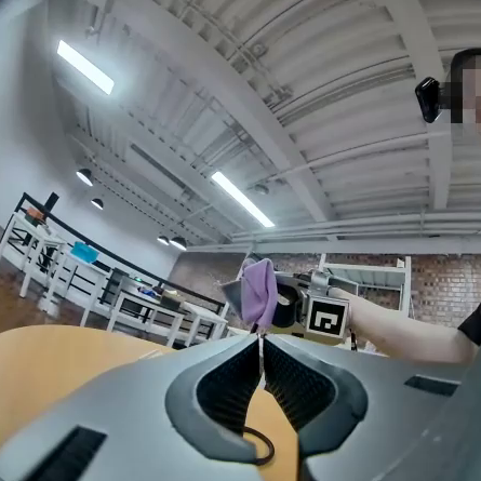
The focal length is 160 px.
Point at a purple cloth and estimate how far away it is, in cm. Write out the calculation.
Location: (258, 282)
Opposite edges: (259, 262), (259, 325)
Size in pixels = 325 − 262 = 63 px
Actual size ≈ 10.8 cm
Depth = focal length × actual size / size in pixels = 160 × 10.8 / 63 = 27.4 cm
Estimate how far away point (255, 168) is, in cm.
231.6
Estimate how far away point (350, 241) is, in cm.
243.4
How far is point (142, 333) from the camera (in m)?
2.08
